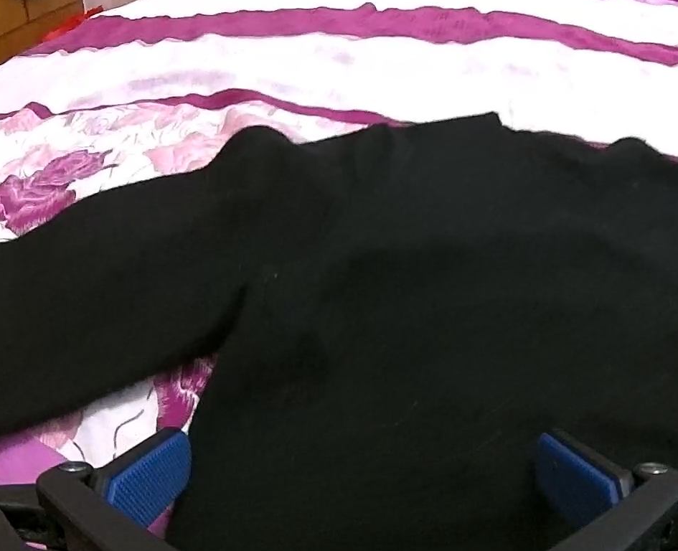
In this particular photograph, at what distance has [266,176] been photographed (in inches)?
9.90

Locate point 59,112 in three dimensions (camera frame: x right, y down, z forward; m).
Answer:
(-0.240, -0.143, 0.402)

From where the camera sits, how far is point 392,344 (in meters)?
0.180

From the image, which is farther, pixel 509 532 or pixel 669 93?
pixel 669 93

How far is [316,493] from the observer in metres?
0.138

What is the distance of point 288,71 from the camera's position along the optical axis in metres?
0.404

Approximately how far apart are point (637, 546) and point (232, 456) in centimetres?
11.0

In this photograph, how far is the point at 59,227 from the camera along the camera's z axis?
23.8cm

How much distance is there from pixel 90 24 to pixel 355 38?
0.520 metres

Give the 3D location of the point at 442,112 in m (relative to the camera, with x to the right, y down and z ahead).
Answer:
(0.069, -0.111, 0.347)

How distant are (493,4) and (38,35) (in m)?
2.135

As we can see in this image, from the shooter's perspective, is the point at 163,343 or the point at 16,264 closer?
the point at 163,343

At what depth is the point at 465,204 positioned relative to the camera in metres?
0.244

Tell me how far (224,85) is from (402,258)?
25.3 cm

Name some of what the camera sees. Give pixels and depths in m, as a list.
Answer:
- small black buttoned cardigan (436,288): 0.199 m
- bed (401,73): 0.401 m

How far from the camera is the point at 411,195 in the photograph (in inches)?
9.89

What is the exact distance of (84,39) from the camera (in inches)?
25.56

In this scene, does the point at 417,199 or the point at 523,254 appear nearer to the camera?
the point at 523,254
